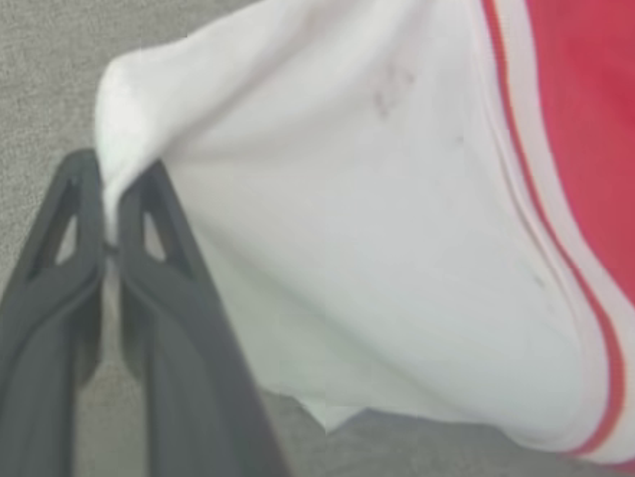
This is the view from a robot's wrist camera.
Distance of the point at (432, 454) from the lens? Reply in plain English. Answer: 0.202m, roughly.
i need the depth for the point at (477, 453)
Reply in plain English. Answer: Close to 0.204m.
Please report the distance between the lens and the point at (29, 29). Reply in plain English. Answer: It's 0.228m away.
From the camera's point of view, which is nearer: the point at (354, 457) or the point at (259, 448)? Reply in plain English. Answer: Closer: the point at (259, 448)
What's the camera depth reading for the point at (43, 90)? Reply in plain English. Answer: Maybe 0.218m.
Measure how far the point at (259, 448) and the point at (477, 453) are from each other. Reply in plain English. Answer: It comes to 0.150m.
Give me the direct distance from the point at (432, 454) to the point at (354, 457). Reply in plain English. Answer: Estimated: 0.020m.
